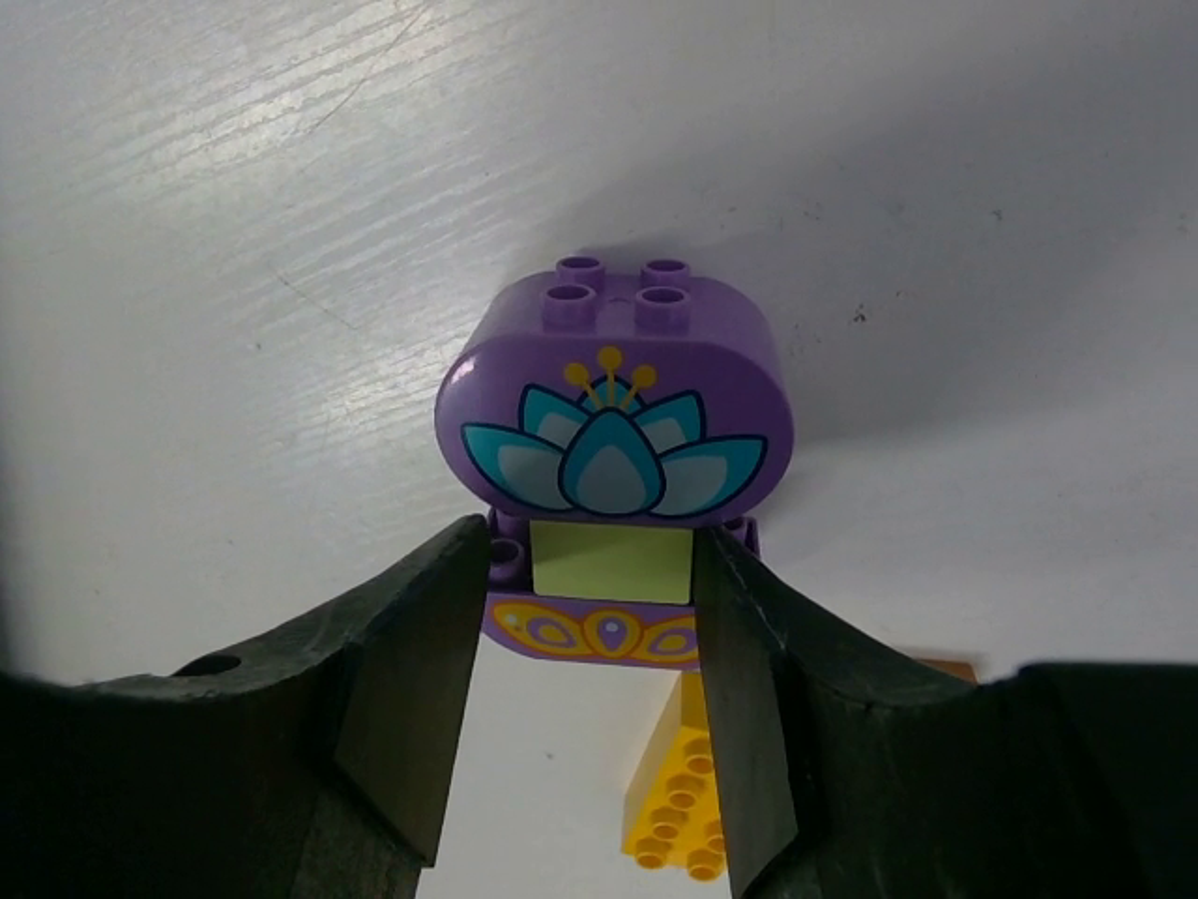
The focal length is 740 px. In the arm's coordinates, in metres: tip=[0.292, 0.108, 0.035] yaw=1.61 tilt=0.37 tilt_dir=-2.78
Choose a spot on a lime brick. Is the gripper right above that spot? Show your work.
Lime brick: at (613, 564)
Spot straight below the gripper: (588, 536)
Gap right in the image ≈ 0.006 m
Gap up in the image ≈ -0.002 m
Image right, in the arm's axes = (cos(yaw), sin(yaw)) = (cos(1.61), sin(1.61)) = (-0.039, 0.999)
Image up, in the arm's axes = (-sin(yaw), cos(yaw)) = (-0.999, -0.039)
Move = gap right * image right + gap up * image up = 0.006 * (-0.039, 0.999) + (-0.002) * (-0.999, -0.039) = (0.002, 0.006) m
Goal = tip + move = (0.292, 0.108) + (0.002, 0.006) = (0.294, 0.114) m
Length of the move = sqrt(0.002^2 + 0.006^2) = 0.006 m
Lined up (within 0.02 m)? 0.006 < 0.02, so yes
